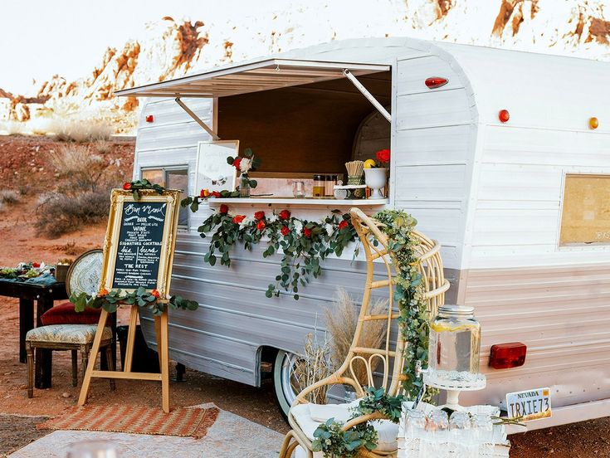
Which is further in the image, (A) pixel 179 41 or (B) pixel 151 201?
(A) pixel 179 41

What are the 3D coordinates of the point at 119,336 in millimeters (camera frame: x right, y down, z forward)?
(-1657, 963, 7312)

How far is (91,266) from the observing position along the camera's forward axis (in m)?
7.12

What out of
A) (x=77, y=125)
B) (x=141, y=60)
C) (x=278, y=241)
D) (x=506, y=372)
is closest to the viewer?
(x=506, y=372)

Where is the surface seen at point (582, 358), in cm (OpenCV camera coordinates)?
(166, 78, 489)

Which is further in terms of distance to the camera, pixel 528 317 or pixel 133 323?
pixel 133 323

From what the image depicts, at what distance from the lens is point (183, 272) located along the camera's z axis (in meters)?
6.77

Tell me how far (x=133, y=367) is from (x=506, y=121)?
4241mm

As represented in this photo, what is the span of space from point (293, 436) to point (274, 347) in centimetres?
168

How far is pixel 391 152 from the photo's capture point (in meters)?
4.97

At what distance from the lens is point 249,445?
5512 millimetres

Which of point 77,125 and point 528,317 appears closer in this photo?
point 528,317

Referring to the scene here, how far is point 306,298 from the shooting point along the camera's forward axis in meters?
5.56

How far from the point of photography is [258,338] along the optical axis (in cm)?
597

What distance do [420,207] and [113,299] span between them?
9.23 feet

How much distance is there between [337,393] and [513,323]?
4.34 feet

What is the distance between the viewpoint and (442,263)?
14.9ft

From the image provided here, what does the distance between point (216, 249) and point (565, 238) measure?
2738 mm

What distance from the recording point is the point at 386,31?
27984 millimetres

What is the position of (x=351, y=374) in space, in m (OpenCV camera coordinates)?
(0.27, 0.85, 4.79)

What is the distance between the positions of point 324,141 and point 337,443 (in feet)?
16.9

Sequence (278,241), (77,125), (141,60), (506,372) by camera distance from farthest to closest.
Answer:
(141,60) > (77,125) > (278,241) > (506,372)

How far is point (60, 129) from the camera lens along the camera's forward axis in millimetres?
25844
